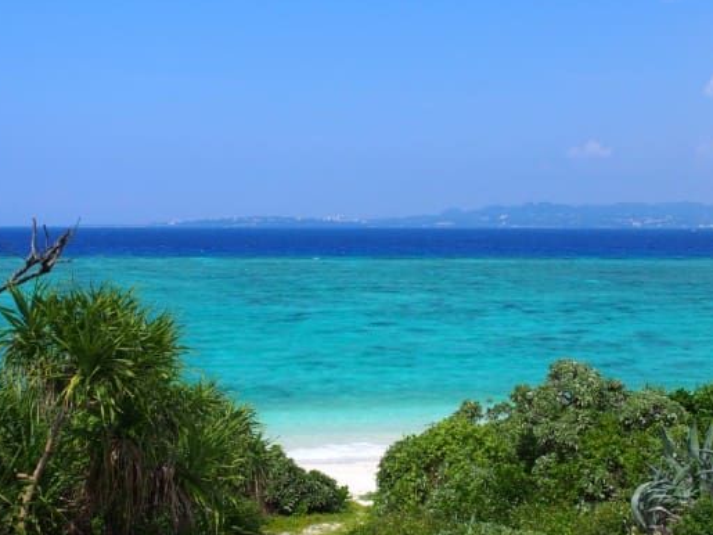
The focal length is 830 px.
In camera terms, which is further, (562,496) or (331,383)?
(331,383)

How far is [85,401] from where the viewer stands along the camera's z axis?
23.2ft

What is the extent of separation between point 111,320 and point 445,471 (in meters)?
5.73

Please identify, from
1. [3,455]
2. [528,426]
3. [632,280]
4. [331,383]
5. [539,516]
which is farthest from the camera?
[632,280]

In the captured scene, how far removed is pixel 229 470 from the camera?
933 cm

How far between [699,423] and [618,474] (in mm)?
2131

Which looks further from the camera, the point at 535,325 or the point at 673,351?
the point at 535,325

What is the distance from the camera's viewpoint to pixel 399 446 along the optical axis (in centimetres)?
1225

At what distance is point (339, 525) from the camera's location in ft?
36.8

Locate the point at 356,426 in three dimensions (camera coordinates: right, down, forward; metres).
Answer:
(-0.01, 3.79, 19.88)

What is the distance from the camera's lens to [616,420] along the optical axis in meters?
11.3

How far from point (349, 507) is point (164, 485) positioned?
4.91 meters

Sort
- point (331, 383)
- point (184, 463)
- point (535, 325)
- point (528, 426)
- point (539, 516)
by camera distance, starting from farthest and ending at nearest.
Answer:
point (535, 325) → point (331, 383) → point (528, 426) → point (539, 516) → point (184, 463)

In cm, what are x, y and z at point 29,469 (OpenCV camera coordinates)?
(-291, 180, 719)

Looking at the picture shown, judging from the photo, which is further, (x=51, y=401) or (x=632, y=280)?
(x=632, y=280)

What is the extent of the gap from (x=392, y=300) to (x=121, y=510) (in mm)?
41617

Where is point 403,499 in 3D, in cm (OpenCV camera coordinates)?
(62, 312, 1125)

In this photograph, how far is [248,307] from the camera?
44038 mm

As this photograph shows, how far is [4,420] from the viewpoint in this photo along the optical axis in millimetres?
7258

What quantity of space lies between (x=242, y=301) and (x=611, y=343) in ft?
68.5

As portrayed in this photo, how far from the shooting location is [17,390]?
7.19 meters

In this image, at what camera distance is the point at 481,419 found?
13023 mm

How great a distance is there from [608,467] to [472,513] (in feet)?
6.49
